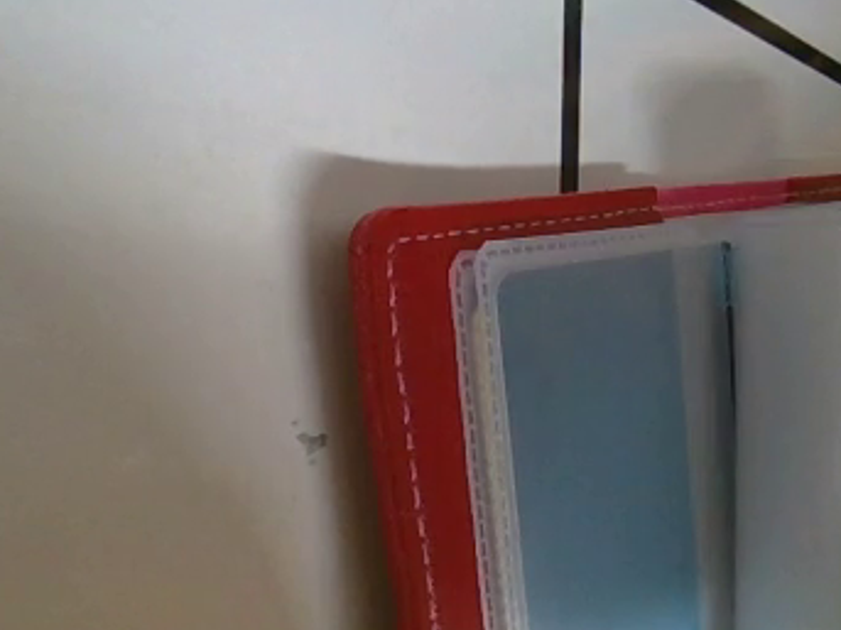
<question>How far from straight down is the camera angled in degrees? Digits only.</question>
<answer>45</answer>
